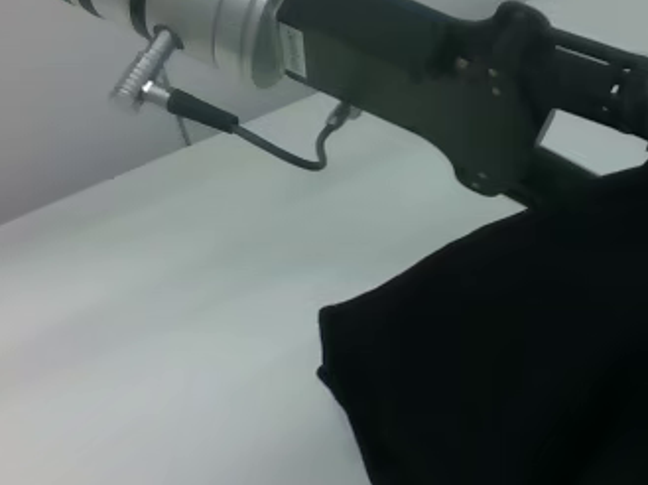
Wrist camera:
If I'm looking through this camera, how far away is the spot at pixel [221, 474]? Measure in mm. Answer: 402mm
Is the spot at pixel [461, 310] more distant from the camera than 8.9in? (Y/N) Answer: Y
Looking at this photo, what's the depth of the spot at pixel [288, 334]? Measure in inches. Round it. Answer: 19in
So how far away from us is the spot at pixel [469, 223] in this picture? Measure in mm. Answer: 543mm
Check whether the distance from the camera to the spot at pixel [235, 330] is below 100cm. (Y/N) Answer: Y
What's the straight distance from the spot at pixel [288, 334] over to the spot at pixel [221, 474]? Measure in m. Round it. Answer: 0.10m
